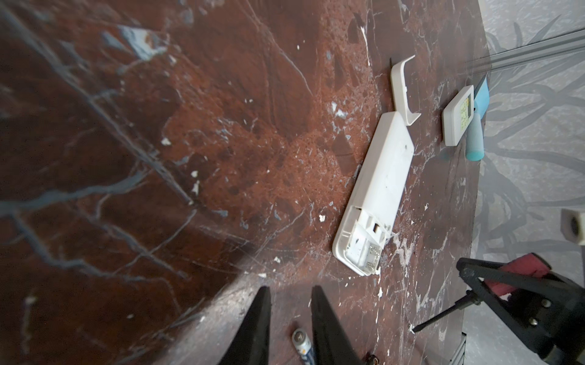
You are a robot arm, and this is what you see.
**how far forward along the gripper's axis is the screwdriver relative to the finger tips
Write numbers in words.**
Ten centimetres.

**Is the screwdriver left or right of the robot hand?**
Right.

